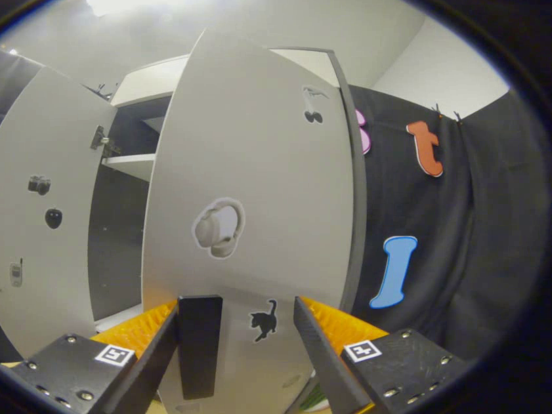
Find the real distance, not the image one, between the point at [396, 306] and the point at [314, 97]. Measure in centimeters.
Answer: 85.1
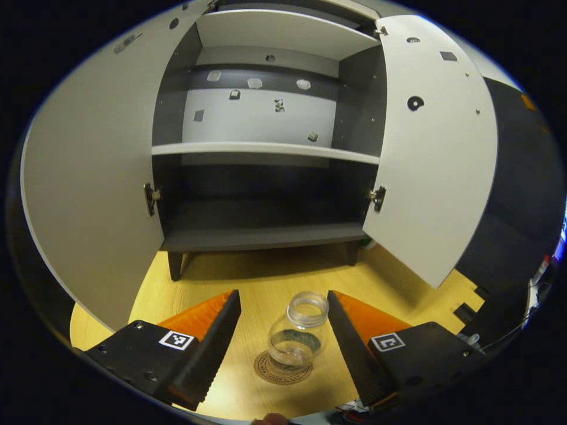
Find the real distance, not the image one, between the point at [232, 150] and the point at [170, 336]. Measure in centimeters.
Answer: 27.8
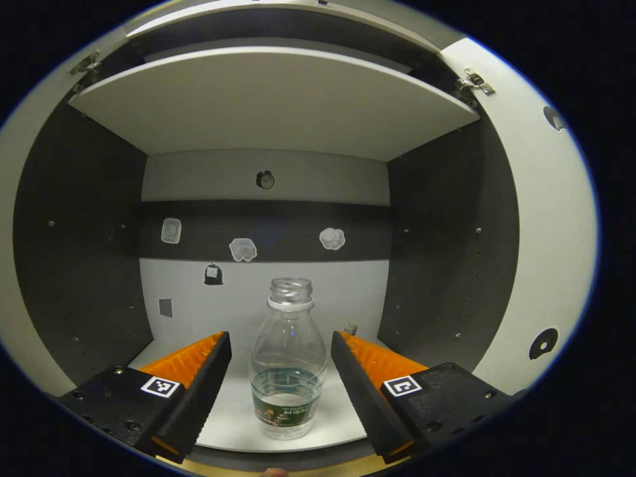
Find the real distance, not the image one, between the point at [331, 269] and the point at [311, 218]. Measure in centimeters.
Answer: 10.5
